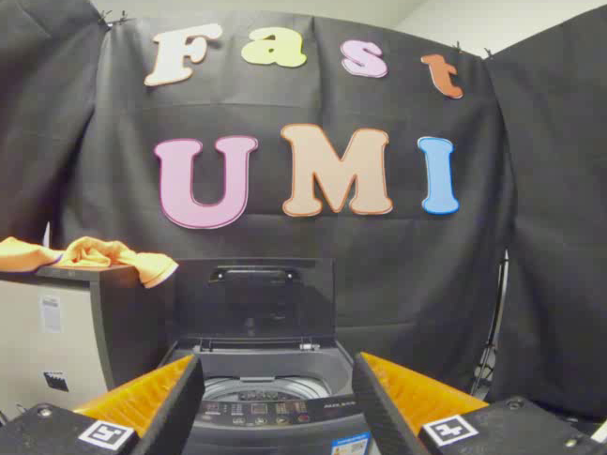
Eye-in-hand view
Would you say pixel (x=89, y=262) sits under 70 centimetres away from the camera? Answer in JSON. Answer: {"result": true}
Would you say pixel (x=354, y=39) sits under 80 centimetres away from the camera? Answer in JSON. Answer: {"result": false}
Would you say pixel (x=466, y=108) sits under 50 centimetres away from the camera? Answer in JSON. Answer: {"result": false}
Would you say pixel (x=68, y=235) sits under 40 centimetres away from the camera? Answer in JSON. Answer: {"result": false}
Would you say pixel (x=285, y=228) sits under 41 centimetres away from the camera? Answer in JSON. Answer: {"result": false}
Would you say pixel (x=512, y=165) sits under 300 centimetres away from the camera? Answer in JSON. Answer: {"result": true}
